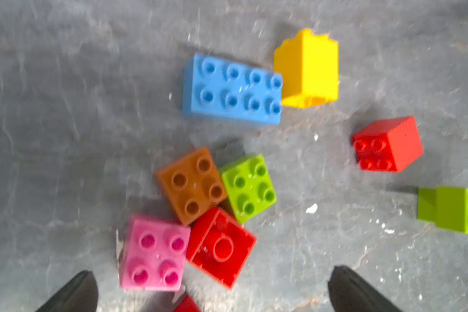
Looking at the blue brick at pixel (231, 90) and the pink brick at pixel (155, 245), the one closer to the robot's fingers is the pink brick.
The z-distance from the camera to the yellow brick at pixel (307, 55) is 17 cm.
The lime green brick at pixel (246, 179) sits 7 cm from the gripper's fingertips.
Compared with the fingertips, the yellow brick at pixel (307, 55) sits off to the side by 6 cm to the right.
